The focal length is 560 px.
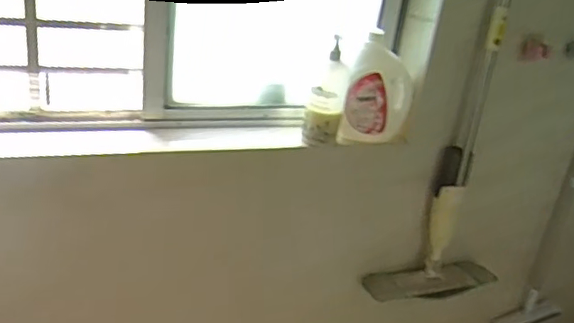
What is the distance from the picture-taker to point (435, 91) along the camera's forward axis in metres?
1.483

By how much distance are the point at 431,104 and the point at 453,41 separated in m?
0.176

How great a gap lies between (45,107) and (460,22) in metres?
1.032

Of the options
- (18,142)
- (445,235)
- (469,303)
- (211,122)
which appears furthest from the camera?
(469,303)

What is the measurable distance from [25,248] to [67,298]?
0.178 meters

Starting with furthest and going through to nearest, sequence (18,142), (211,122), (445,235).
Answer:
(445,235)
(211,122)
(18,142)

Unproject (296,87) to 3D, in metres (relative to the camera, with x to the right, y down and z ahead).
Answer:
(0.024, -0.184, 1.383)

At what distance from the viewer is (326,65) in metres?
1.317

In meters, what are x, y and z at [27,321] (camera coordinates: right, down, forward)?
(-0.698, 0.429, 1.499)

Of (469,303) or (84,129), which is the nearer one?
(84,129)

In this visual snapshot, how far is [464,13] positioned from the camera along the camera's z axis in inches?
54.40

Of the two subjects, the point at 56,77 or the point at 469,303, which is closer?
the point at 56,77

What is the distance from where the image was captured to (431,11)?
132.3cm

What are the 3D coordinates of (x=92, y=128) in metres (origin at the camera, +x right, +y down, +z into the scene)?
(-0.468, -0.080, 1.343)

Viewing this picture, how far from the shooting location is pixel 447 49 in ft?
4.714

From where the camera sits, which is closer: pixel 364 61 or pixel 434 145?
pixel 364 61

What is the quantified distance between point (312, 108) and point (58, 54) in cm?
61.1

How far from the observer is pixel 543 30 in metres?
1.429

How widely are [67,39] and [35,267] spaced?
0.618 metres

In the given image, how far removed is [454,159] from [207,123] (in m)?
0.652

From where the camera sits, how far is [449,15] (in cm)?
142.6

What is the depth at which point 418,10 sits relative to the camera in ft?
4.471

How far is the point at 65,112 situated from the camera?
1344 mm
